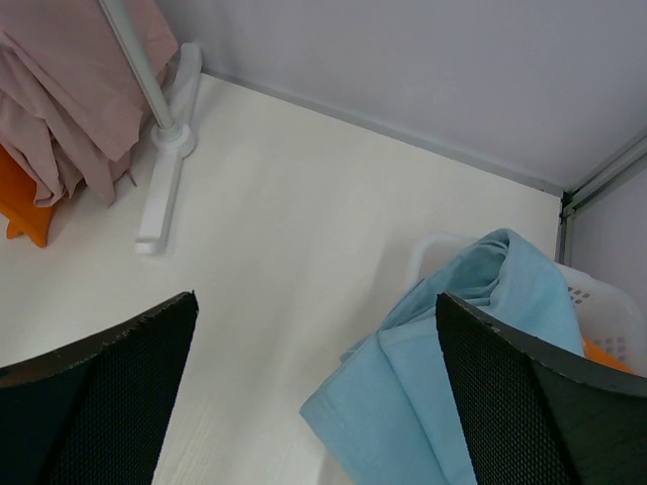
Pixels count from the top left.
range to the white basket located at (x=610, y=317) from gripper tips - 44.4 centimeters
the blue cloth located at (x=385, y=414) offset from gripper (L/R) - Right by 5.9 centimeters
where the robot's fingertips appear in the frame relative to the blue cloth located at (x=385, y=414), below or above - Above
